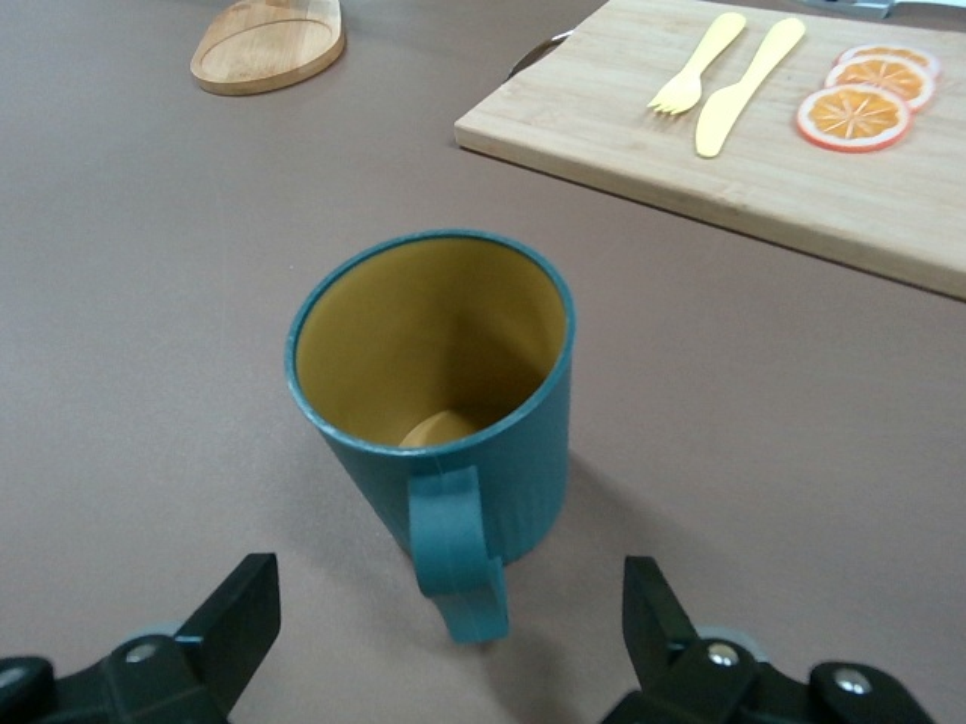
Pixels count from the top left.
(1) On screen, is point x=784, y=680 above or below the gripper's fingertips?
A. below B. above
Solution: A
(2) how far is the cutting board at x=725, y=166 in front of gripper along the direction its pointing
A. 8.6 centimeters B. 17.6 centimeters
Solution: B
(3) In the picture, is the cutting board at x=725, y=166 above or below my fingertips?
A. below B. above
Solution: B
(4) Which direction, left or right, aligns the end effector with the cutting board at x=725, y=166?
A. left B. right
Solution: B
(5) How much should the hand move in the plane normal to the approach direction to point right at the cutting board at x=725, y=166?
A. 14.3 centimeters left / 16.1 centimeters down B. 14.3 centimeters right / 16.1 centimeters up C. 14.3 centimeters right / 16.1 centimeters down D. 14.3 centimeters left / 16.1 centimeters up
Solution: B
